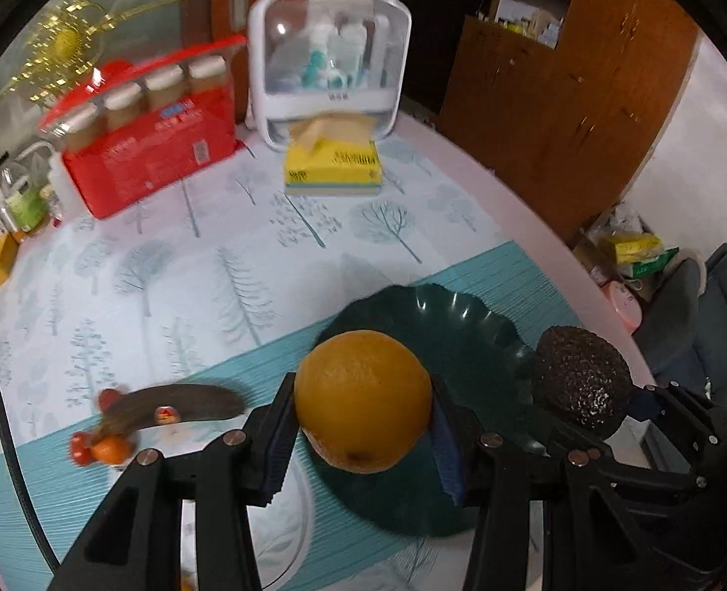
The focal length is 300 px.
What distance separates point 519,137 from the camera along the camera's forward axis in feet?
4.853

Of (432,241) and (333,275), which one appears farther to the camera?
(432,241)

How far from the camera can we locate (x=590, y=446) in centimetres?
8.7

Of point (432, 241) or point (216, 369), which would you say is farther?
point (432, 241)

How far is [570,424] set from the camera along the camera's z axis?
10.3cm

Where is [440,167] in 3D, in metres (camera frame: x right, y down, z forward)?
(0.140, -0.232, 0.501)

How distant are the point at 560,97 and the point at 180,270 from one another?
184.8cm

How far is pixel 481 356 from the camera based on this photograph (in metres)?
0.289

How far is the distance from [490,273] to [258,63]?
0.447 meters

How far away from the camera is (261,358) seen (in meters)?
0.273

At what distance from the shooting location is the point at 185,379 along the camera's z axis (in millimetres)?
248

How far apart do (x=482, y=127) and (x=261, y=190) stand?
185.5 cm

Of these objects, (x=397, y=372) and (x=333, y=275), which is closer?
(x=397, y=372)

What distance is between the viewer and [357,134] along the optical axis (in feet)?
1.268

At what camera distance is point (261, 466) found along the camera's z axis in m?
0.067

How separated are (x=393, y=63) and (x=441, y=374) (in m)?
0.492

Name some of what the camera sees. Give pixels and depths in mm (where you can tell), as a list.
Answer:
- dark green scalloped plate [464, 326]: 303 mm
- white plate [286, 538]: 184 mm
- yellow tissue pack [333, 163]: 378 mm
- avocado [580, 377]: 110 mm
- white clear-lidded box [331, 64]
- tomato [78, 448]

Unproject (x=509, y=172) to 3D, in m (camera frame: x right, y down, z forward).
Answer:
(0.934, -0.793, 1.677)
